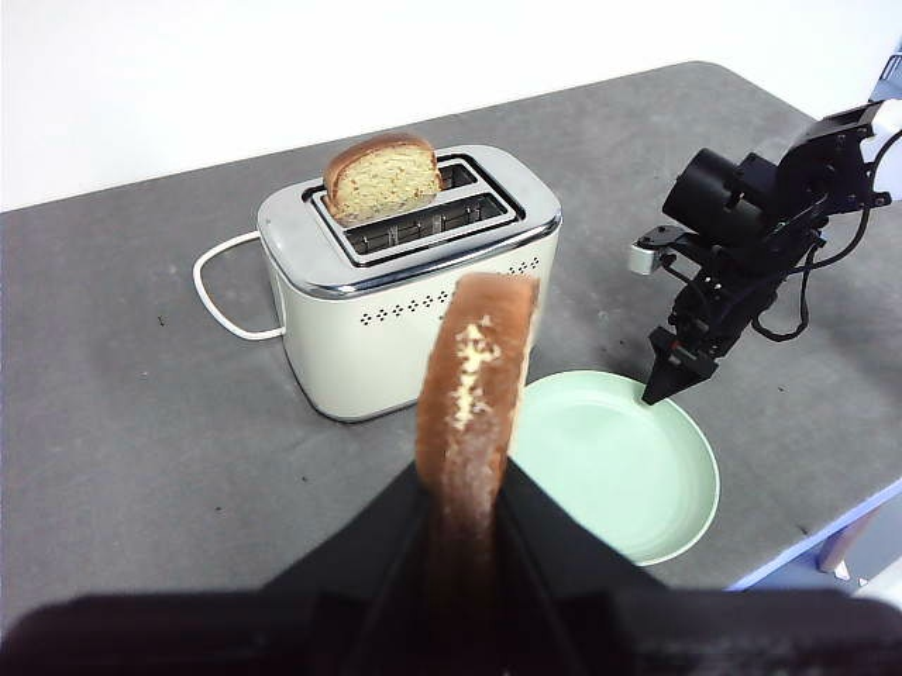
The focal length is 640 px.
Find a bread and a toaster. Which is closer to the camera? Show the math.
Bread: pixel (386, 175), depth ≈ 53.7 cm
Toaster: pixel (361, 292), depth ≈ 47.3 cm
Depths: 47.3 < 53.7
Answer: toaster
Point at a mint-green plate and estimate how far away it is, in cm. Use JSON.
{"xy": [625, 464], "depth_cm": 57.6}
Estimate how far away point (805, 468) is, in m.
0.595
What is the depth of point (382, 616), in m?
0.081
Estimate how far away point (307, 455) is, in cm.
58.1
